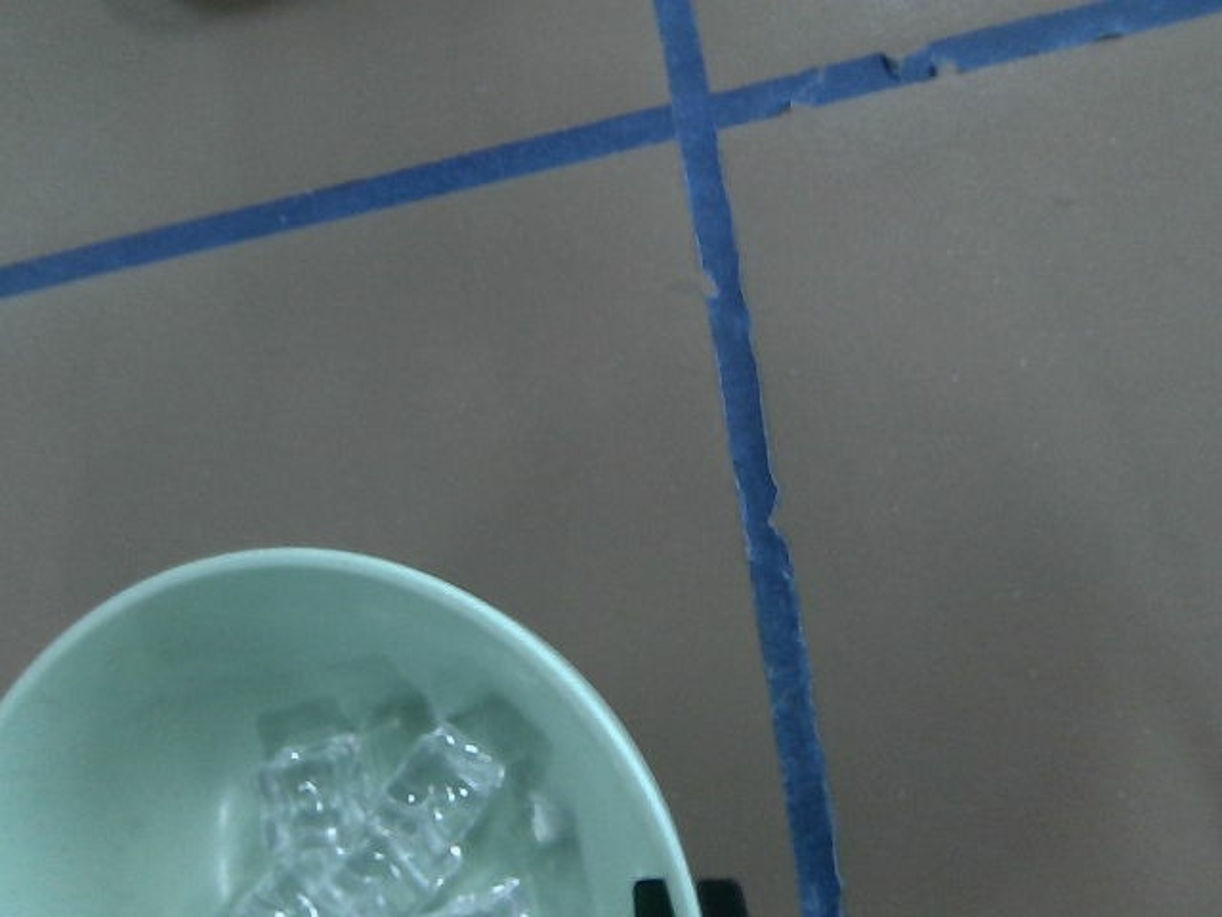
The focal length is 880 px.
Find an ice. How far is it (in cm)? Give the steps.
Location: (316, 788)
Endpoints: (305, 746), (327, 869)
Apparent size = sqrt((327 - 305)**2 + (869 - 746)**2) = 125 px
Physical size ~ 2.7 cm
Depth = focal length * physical size / apparent size = 880 * 2.7 / 125 = 19.0 cm
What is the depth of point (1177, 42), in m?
0.20
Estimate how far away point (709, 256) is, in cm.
21.8
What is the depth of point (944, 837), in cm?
18.9
